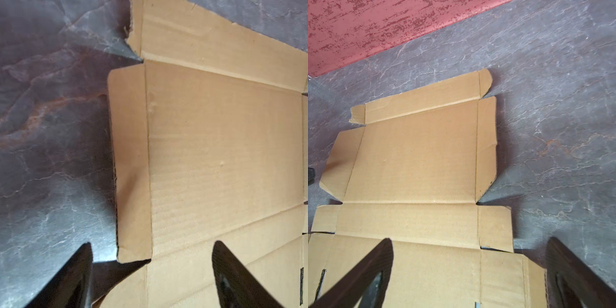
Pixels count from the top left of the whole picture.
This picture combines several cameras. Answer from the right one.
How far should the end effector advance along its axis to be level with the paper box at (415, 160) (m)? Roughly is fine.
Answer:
0.20 meters
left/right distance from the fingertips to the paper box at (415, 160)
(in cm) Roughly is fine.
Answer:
left: 9 centimeters
